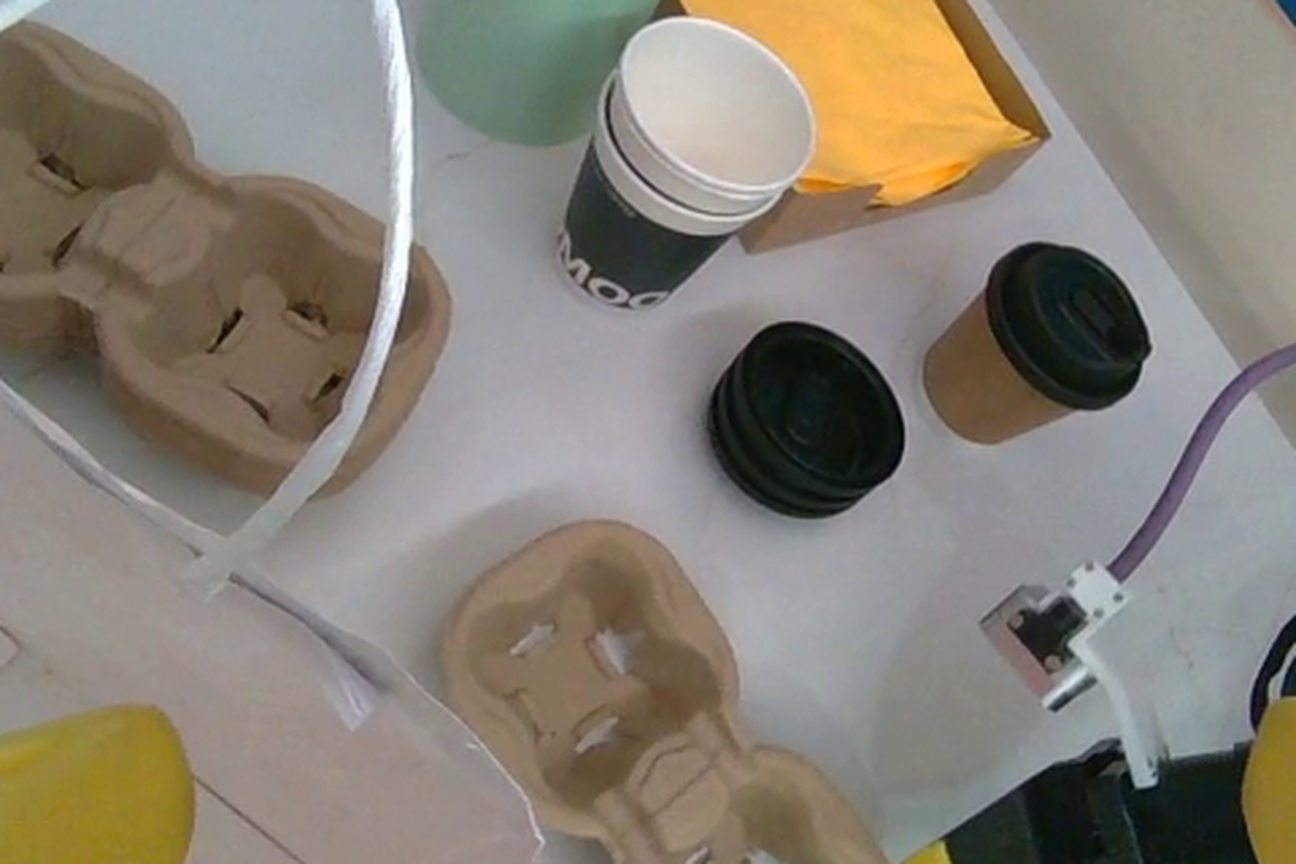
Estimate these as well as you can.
[request] Tell me the width of the black lid at (1065,322) in the real world. In inches, please.
[reply] 3.4 in
[request] Quick one: depth of the black lid at (1065,322) (inches)?
[reply] 19.5 in
